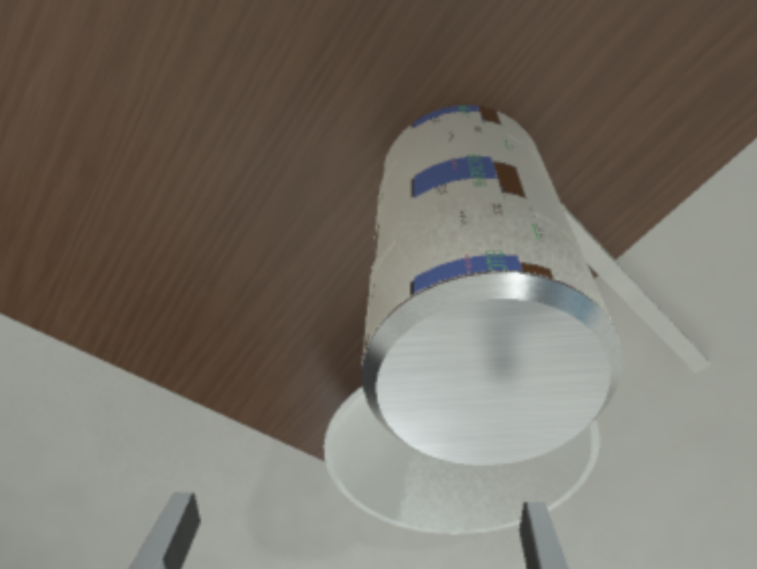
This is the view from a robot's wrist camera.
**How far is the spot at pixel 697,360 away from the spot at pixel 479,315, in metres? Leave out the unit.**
0.211

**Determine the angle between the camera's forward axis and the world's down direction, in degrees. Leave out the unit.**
35

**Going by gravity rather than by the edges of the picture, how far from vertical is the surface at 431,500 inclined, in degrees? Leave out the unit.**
38

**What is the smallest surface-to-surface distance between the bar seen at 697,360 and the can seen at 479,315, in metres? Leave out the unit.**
0.006

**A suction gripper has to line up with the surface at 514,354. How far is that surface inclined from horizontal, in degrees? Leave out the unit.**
0

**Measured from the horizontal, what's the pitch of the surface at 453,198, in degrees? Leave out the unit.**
90

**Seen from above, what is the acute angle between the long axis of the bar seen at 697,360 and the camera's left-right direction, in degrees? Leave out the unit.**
43

